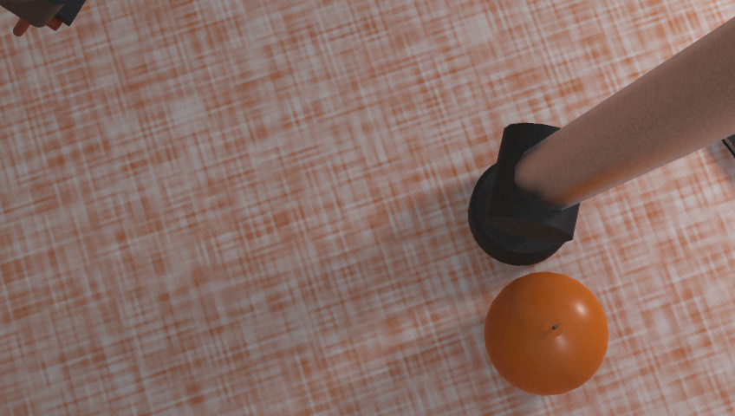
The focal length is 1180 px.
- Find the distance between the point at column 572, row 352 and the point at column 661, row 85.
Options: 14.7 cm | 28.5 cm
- 28.5 cm
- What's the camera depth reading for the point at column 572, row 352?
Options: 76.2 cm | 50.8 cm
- 76.2 cm
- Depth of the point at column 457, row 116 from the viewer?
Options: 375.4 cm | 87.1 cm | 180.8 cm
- 87.1 cm
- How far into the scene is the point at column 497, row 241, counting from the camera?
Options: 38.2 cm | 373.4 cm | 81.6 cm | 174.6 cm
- 81.6 cm
